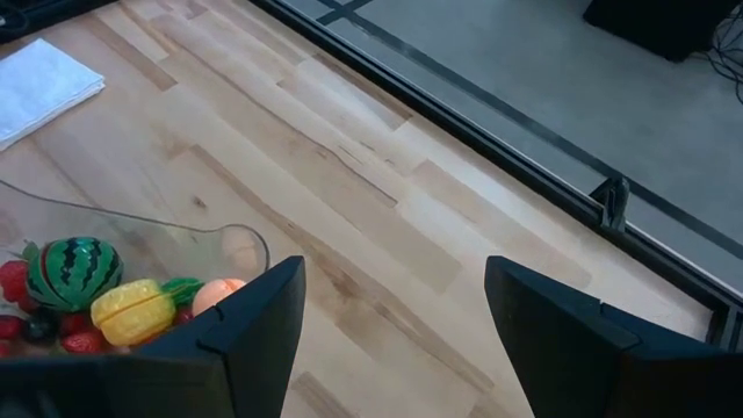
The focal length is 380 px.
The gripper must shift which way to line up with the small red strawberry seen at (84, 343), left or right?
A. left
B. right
A
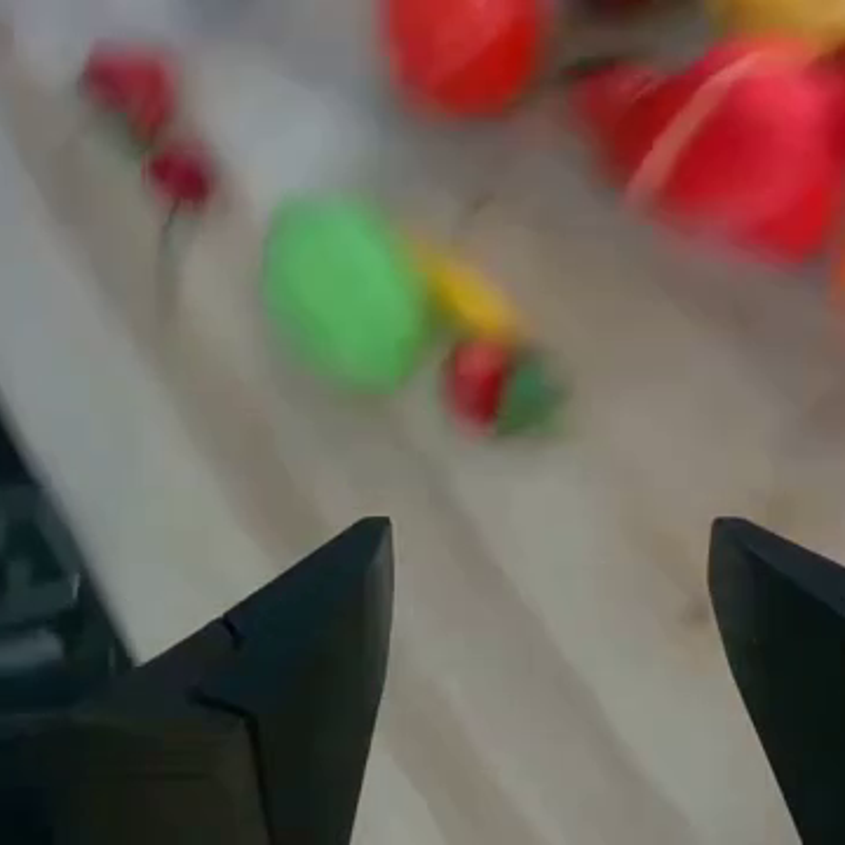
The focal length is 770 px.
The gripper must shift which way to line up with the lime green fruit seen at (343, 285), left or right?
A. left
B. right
A
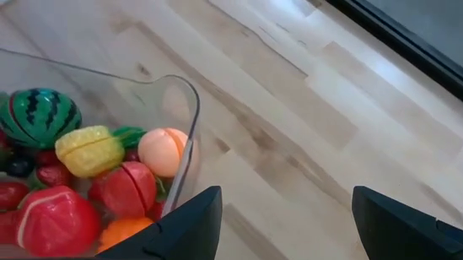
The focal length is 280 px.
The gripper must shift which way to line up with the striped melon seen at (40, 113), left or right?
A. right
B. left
B
